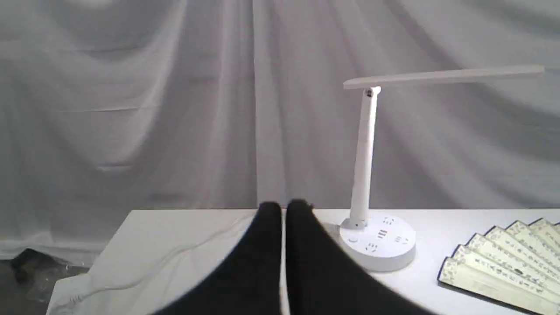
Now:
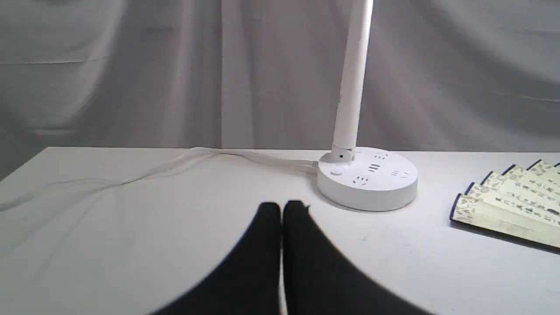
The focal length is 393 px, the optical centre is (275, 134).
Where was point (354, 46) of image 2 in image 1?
[362, 150]
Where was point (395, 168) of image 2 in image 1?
[398, 234]
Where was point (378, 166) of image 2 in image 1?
[385, 232]
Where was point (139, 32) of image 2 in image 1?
[184, 83]
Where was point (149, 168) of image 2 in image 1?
[211, 230]
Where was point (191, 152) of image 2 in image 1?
[241, 214]
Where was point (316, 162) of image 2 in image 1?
[338, 227]
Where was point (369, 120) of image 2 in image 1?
[388, 151]
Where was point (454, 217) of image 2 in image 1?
[440, 278]
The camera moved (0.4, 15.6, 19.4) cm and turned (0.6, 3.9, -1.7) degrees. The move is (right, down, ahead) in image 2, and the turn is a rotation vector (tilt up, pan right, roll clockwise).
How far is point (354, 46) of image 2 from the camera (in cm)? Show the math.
Match in image 1: (362, 150)
Lens distortion: small
With the camera's turn undone = (362, 150) rotated by (-0.6, -3.9, 1.7) degrees = (334, 156)
Disparity in y = 156 - 46 = 110 px
Pixels from centre = 156 - 134 = 22 px
Depth = (focal length × move down - pixels from centre × move ahead) / disparity = (393 × 15.6 - 22 × 19.4) / 110 = (6130.8 - 426.8) / 110 = 5704 / 110 = 51.9 cm
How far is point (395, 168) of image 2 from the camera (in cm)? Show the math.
Match in image 1: (398, 234)
Lens distortion: small
With the camera's turn undone = (398, 234) rotated by (-0.6, -3.9, 1.7) degrees = (366, 240)
Disparity in y = 240 - 168 = 72 px
Pixels from centre = 240 - 134 = 106 px
Depth = (focal length × move down - pixels from centre × move ahead) / disparity = (393 × 15.6 - 106 × 19.4) / 72 = (6130.8 - 2056.4) / 72 = 4074.4 / 72 = 56.6 cm
